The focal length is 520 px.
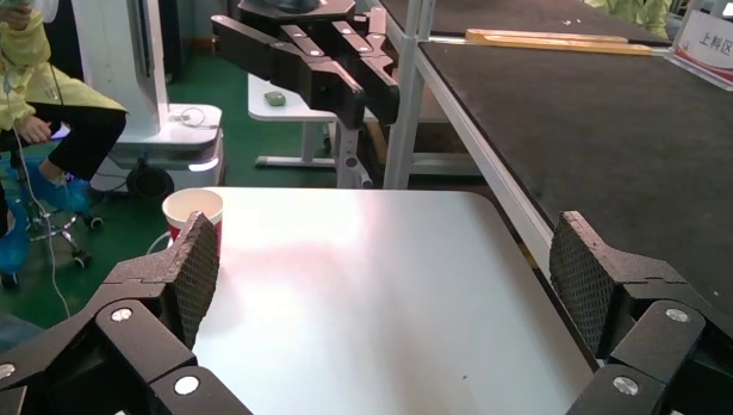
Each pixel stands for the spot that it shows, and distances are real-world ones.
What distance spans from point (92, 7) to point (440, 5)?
4.372ft

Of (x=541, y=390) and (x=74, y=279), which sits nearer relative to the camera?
(x=541, y=390)

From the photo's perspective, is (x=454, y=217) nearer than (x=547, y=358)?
No

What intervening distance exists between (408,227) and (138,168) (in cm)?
160.1

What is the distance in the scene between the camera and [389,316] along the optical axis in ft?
2.501

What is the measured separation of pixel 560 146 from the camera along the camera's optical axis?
0.700 m

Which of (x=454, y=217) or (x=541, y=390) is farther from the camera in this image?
(x=454, y=217)

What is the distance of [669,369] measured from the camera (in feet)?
0.284

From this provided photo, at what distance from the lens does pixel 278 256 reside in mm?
851

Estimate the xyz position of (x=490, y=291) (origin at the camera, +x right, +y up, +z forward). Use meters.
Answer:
(0.191, -0.130, 0.817)

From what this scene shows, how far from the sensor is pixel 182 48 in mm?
3397

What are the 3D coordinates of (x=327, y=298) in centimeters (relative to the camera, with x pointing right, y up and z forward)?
(-6.0, -13.7, 78.4)

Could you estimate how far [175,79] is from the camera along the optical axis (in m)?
3.268

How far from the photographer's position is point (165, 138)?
2138 mm

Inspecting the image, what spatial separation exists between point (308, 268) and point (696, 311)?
752mm

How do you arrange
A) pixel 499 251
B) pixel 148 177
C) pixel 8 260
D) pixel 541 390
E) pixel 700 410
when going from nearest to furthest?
1. pixel 700 410
2. pixel 541 390
3. pixel 499 251
4. pixel 8 260
5. pixel 148 177

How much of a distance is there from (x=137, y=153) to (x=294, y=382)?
5.834 feet

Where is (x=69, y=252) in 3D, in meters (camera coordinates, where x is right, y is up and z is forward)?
(-1.118, -0.168, 1.912)

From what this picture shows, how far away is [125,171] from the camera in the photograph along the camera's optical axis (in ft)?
7.208

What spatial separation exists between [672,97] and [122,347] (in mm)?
995

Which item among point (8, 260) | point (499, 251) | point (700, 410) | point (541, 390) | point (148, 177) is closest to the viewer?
point (700, 410)

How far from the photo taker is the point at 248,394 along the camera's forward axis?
63.3cm

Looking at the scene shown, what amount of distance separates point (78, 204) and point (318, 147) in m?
1.118
